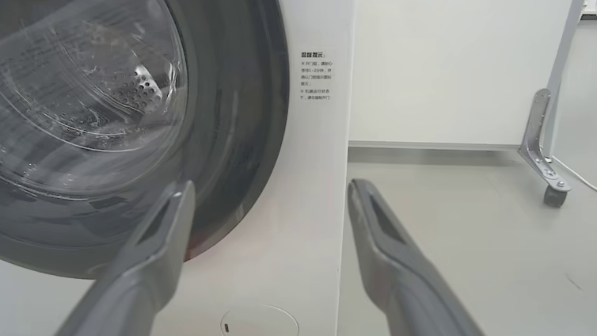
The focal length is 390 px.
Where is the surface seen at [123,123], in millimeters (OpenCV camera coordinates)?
(-198, -51, 440)

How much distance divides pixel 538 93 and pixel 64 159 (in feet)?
3.50

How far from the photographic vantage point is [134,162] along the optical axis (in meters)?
0.43

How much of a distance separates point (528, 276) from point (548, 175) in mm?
356

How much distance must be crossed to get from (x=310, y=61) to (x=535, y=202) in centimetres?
84.5

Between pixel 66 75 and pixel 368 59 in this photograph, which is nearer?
pixel 66 75

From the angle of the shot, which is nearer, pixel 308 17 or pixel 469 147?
pixel 308 17

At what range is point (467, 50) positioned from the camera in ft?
3.14

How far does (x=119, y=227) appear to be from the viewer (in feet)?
1.39

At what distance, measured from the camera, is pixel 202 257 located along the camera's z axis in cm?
47.9

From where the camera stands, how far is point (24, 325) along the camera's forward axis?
0.55 meters

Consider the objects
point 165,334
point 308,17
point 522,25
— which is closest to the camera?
point 308,17

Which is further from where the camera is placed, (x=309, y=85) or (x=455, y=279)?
(x=455, y=279)

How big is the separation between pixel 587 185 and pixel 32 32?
1217 mm

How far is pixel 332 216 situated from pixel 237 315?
0.675ft

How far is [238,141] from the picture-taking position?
1.264 ft

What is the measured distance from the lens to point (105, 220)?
0.43 metres

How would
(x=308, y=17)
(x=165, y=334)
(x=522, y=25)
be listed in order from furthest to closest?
(x=522, y=25) > (x=165, y=334) > (x=308, y=17)

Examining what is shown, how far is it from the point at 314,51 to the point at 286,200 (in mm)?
167

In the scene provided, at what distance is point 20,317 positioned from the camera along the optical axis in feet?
1.77

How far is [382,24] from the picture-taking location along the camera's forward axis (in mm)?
921

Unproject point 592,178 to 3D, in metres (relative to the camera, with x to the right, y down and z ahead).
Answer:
(0.780, 0.029, 1.053)

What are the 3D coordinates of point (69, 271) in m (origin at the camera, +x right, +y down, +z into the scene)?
(-0.272, 0.123, 0.450)
